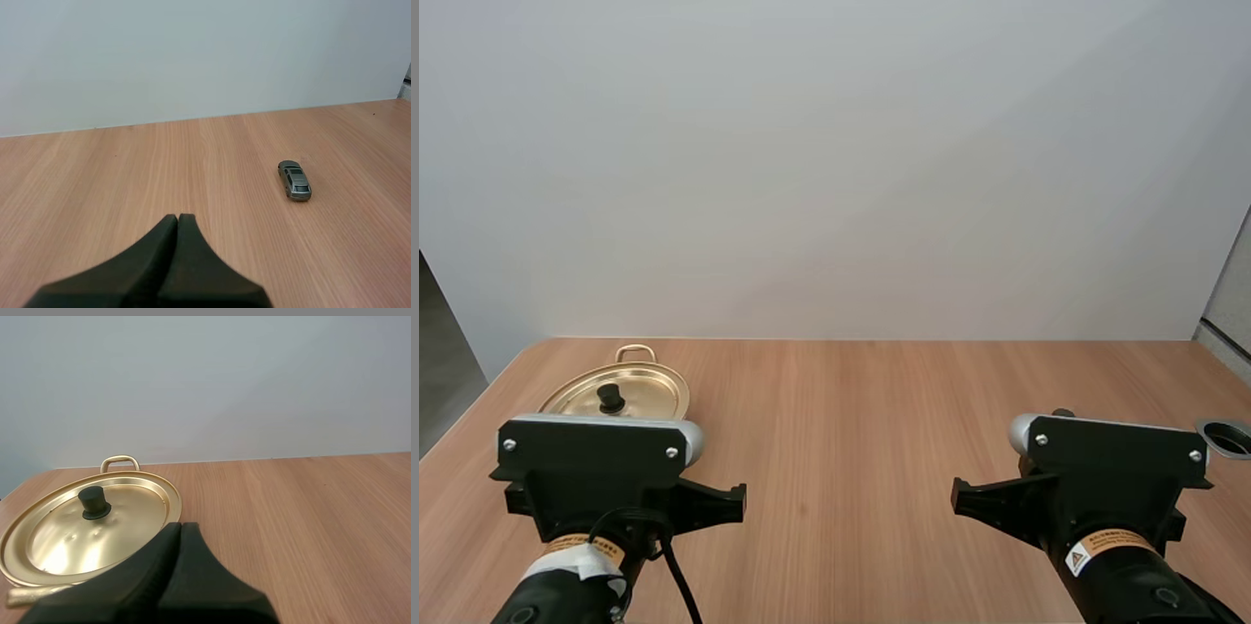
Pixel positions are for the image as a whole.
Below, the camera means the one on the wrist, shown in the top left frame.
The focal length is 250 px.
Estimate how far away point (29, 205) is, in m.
0.316
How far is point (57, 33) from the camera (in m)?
0.379
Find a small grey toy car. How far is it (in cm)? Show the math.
Pixel: (295, 182)
Edges: (284, 184), (305, 177)
Apparent span = √((305 - 284)² + (184 - 177)²) = 22 px
Actual span ≈ 2.7 cm
Depth = focal length · actual span / apparent span = 250 · 2.7 / 22 = 30.7 cm
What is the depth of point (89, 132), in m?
0.468
